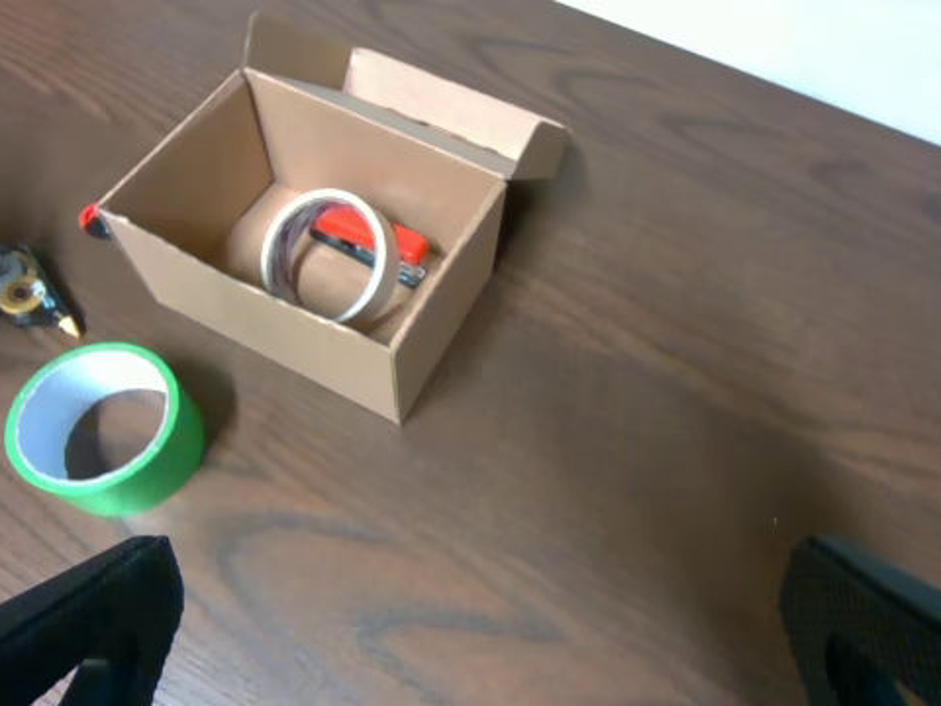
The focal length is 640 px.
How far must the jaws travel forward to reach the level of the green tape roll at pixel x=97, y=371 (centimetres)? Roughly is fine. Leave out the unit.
26

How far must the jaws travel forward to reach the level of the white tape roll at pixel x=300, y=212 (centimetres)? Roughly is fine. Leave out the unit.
34

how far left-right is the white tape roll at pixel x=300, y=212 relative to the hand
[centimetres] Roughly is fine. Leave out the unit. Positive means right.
-12

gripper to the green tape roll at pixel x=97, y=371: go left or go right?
left

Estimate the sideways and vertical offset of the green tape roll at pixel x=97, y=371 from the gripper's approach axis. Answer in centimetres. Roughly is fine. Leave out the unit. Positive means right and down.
[-23, 10]

